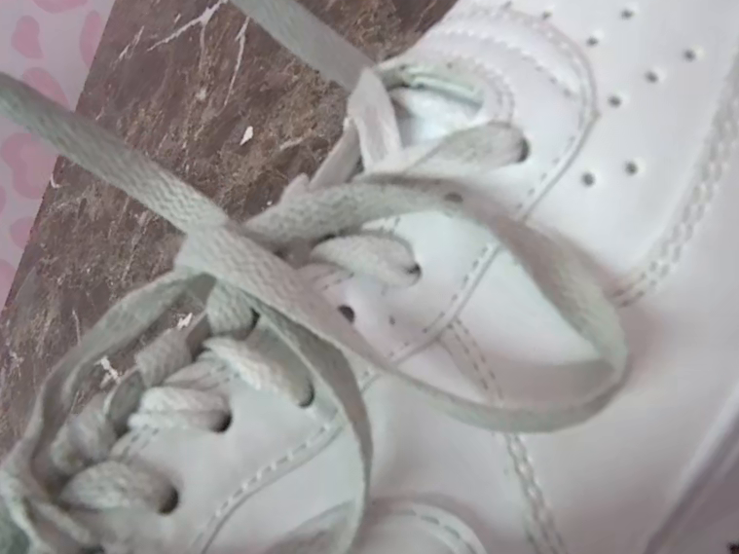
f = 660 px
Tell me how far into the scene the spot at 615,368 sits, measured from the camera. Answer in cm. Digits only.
10.0
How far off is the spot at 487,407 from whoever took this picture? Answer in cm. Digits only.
10.0
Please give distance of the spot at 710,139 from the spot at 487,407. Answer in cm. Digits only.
5.5
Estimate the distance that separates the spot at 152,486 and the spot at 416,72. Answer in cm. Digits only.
8.4
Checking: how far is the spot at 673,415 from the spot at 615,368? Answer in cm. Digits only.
1.5
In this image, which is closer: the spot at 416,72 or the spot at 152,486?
spot at 152,486
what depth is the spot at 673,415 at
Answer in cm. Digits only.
10.5
